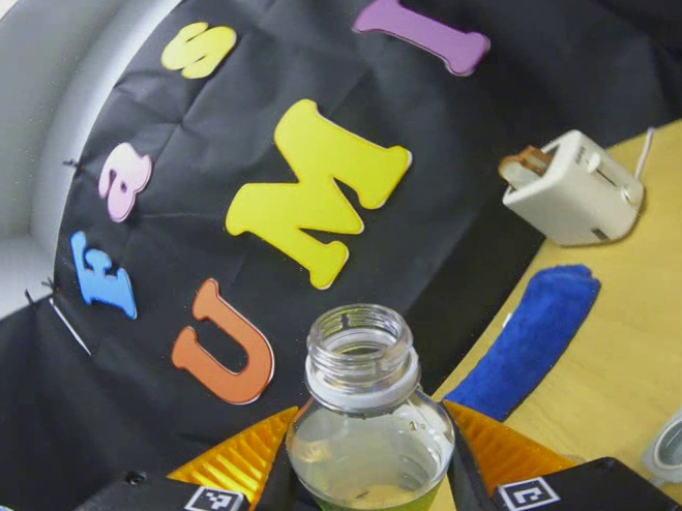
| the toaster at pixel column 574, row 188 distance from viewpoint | 339 millimeters |
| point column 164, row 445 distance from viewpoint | 689 millimeters |
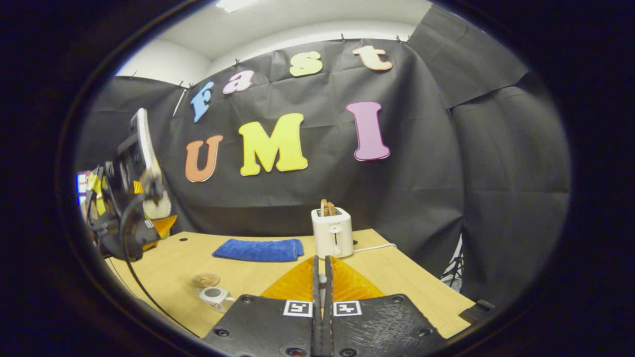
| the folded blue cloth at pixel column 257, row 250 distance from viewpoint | 562 millimeters |
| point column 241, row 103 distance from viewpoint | 841 millimeters |
